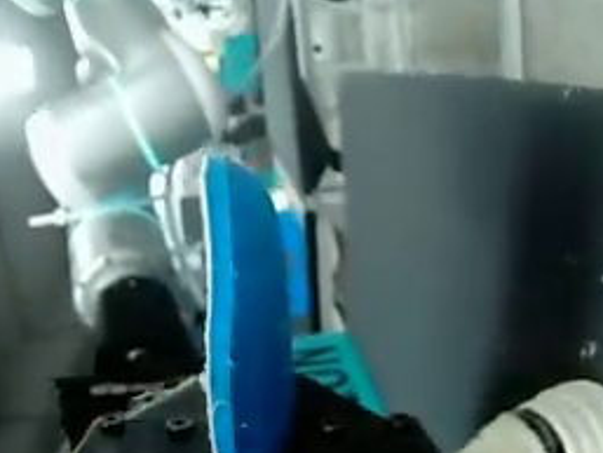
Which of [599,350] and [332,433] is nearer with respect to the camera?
[332,433]

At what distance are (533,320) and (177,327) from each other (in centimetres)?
25.1

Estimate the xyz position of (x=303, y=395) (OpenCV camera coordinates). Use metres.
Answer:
(0.001, 0.036, 0.103)

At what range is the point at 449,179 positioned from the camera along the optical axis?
358 millimetres

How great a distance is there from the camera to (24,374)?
151.11 inches

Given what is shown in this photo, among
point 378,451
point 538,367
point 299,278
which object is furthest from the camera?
point 299,278

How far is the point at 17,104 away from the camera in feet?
13.11

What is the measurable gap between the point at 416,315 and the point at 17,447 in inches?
157.11

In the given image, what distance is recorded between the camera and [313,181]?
1.39 meters

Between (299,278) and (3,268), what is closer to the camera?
(299,278)

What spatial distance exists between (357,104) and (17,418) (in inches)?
162.35

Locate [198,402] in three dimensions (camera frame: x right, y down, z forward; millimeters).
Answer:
(-21, 37, 98)

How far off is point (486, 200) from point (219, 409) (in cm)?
26.2

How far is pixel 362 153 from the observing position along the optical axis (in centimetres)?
61.5

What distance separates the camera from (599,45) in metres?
1.01

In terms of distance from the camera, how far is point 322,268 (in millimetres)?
1615

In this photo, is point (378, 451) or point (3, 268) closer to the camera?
point (378, 451)

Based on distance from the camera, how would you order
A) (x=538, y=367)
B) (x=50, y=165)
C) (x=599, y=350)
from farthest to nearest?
(x=50, y=165) → (x=538, y=367) → (x=599, y=350)

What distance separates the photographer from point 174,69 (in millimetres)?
396

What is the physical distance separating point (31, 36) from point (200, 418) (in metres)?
4.86

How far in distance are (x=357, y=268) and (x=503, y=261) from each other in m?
0.41

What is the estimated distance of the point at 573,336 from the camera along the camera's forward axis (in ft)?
0.71

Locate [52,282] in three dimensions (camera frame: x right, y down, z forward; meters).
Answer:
(-2.627, 0.631, 4.798)
